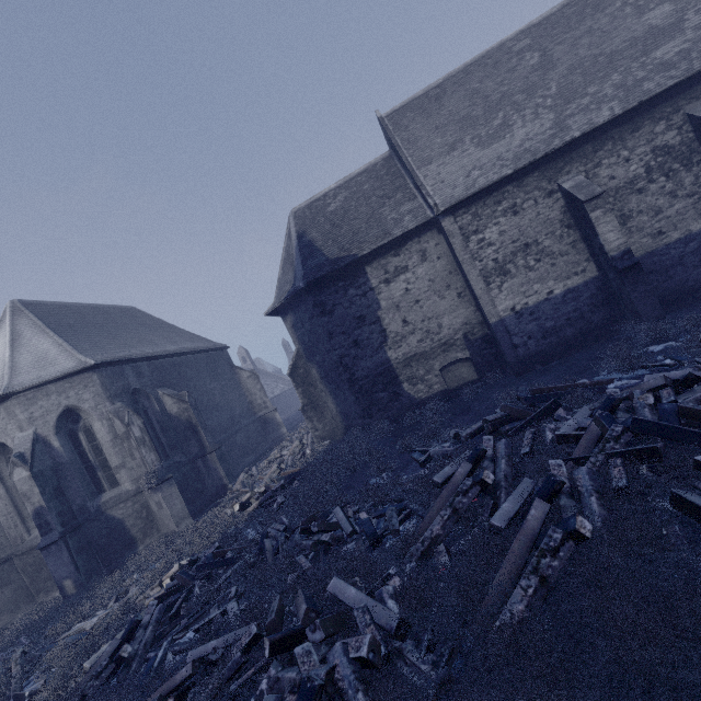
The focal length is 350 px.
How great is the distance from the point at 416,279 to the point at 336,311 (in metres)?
3.61

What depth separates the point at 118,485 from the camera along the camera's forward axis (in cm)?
1393

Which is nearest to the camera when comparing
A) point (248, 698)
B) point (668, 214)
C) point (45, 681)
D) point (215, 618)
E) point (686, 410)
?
point (248, 698)

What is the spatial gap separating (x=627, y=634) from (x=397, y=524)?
13.6 ft

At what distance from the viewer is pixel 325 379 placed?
1684 cm

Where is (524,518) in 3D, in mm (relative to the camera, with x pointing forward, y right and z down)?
(5062, 2508, 2428)

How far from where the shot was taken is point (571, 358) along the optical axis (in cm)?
1252

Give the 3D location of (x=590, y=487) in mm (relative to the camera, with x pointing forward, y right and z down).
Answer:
(4793, 3288, 1880)

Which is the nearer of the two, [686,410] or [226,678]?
[226,678]

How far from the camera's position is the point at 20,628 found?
10.6 metres

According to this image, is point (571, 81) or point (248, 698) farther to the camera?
point (571, 81)

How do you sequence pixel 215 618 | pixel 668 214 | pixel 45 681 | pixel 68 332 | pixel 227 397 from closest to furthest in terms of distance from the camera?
pixel 215 618 → pixel 45 681 → pixel 668 214 → pixel 68 332 → pixel 227 397

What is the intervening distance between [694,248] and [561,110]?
677cm

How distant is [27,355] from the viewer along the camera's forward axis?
1391 centimetres

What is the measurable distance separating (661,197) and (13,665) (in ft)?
74.7

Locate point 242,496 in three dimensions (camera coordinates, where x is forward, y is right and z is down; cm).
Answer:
(1394, -429, 581)

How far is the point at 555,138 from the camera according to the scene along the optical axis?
40.4ft

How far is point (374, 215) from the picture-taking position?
50.1ft

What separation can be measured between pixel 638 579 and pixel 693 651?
0.58m

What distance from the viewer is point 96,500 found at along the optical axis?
13.3m

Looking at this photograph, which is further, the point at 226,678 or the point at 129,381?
the point at 129,381

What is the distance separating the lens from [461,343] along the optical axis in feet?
47.2

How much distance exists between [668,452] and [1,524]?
64.6ft
